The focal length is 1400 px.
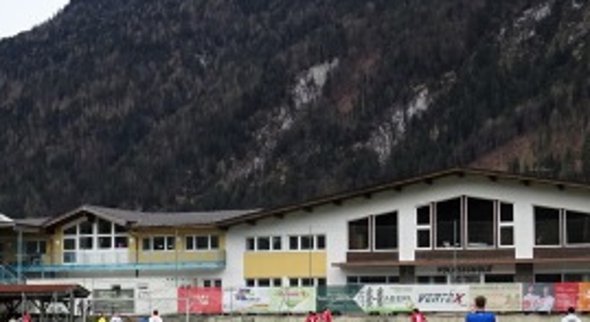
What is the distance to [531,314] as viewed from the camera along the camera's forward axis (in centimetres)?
7521

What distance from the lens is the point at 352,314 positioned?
262ft

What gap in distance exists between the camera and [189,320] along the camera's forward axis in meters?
79.6

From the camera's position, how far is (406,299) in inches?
3136

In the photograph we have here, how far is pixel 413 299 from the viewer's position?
79.4 m

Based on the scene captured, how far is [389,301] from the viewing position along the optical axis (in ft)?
263

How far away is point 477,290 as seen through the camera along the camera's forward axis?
3041 inches

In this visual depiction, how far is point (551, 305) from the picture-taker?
76416mm

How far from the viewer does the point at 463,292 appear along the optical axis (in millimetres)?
78275
